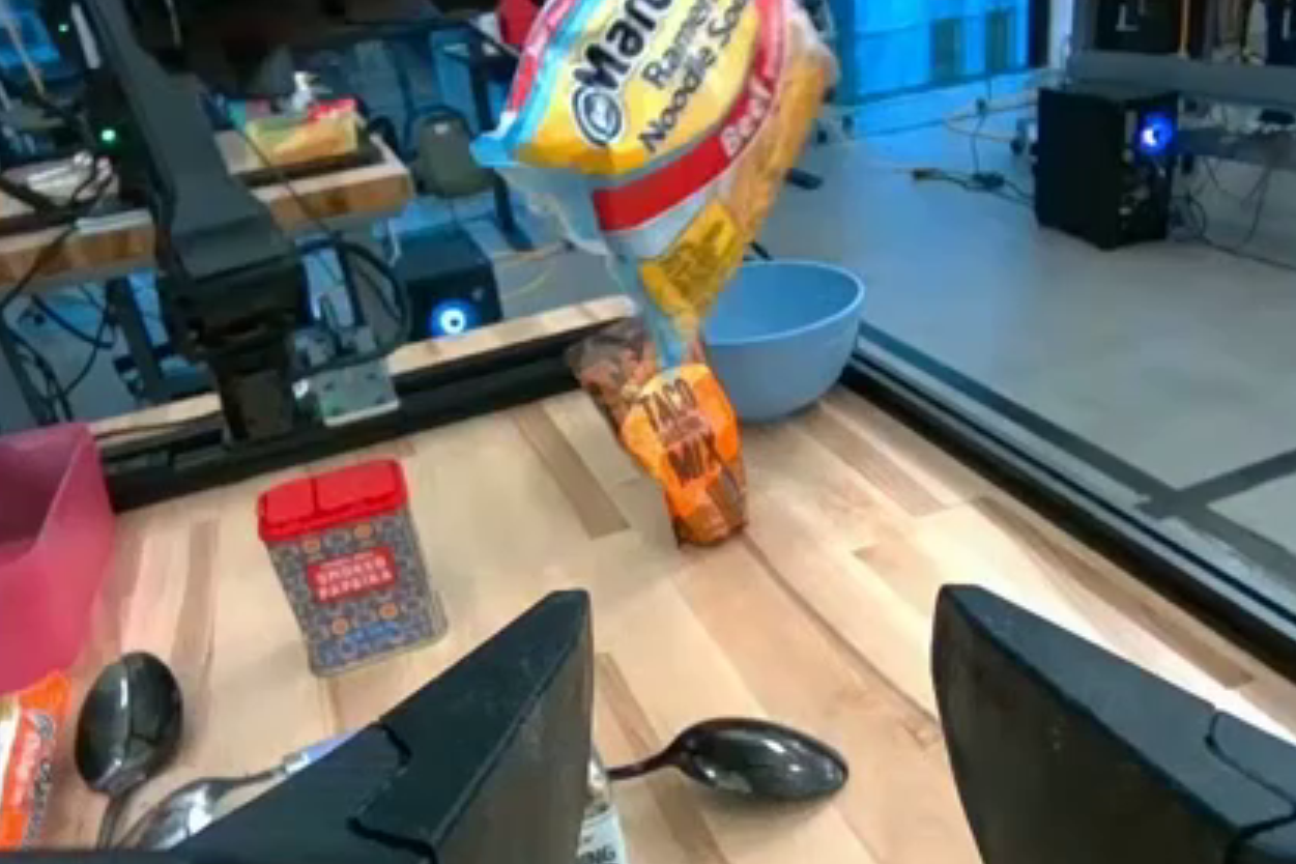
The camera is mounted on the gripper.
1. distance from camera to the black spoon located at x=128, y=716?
about 16.7 in
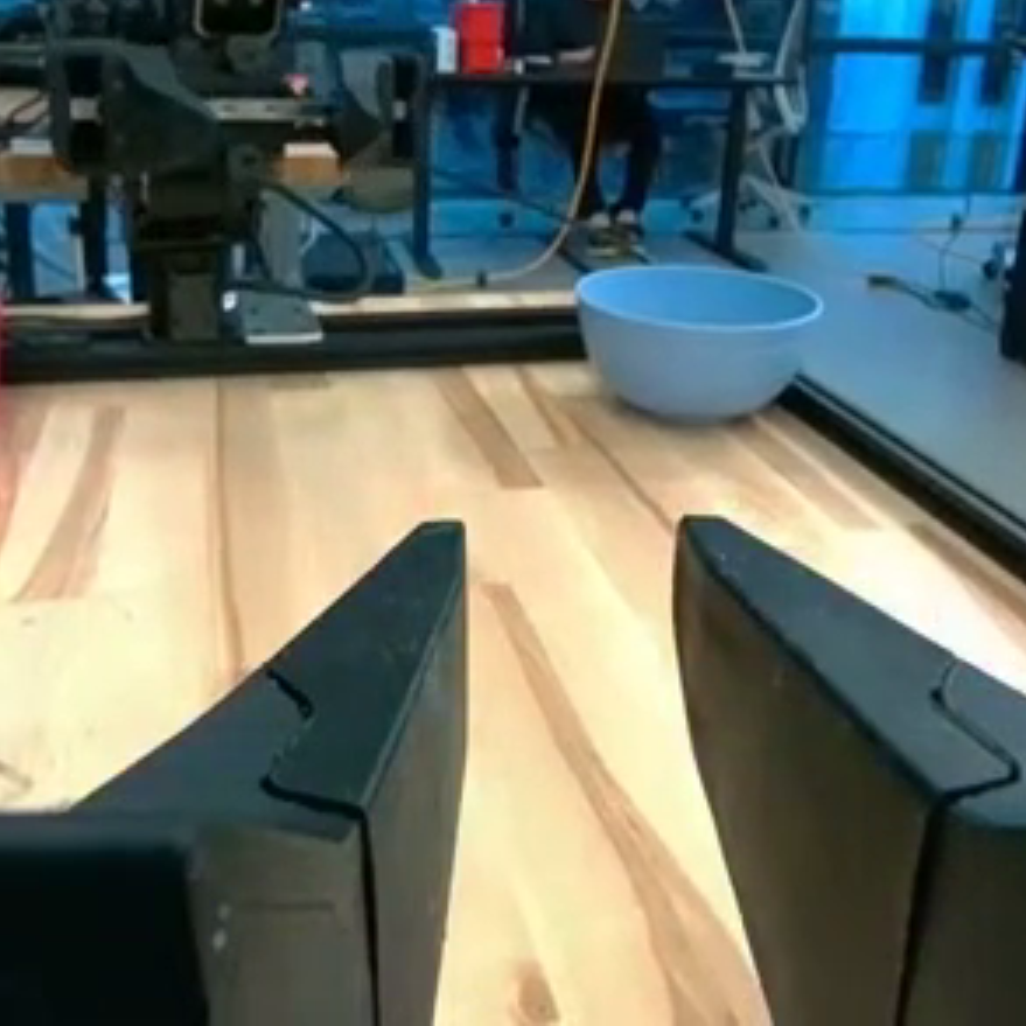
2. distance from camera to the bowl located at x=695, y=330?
about 25.1 in
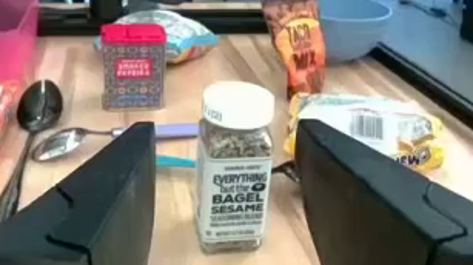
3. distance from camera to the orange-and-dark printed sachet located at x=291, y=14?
about 21.8 in
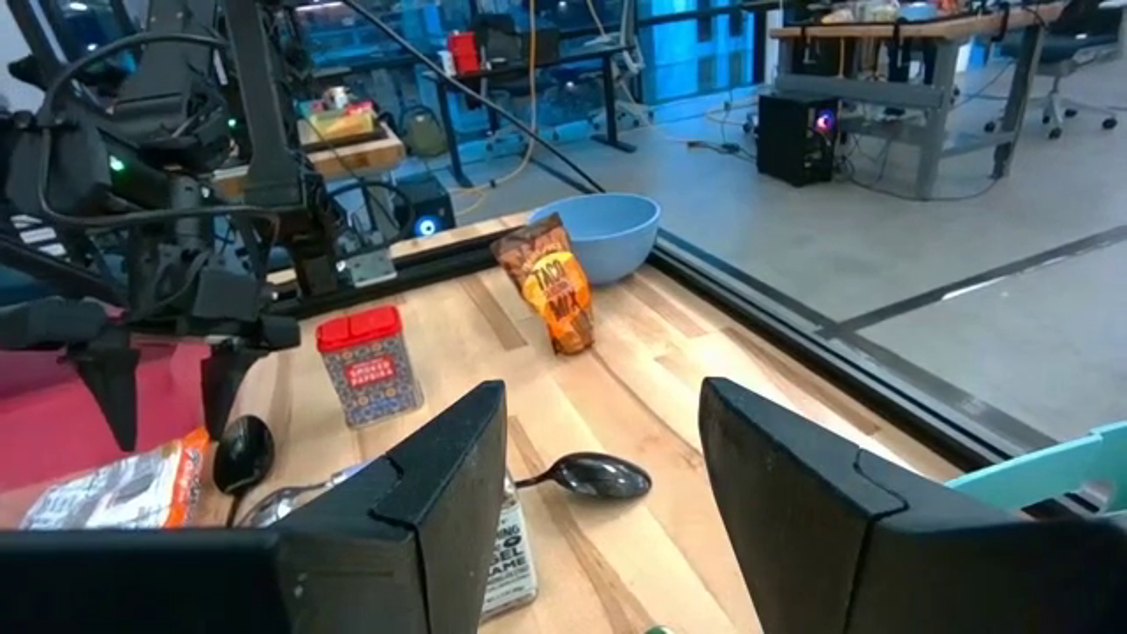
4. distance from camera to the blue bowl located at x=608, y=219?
about 27.7 in
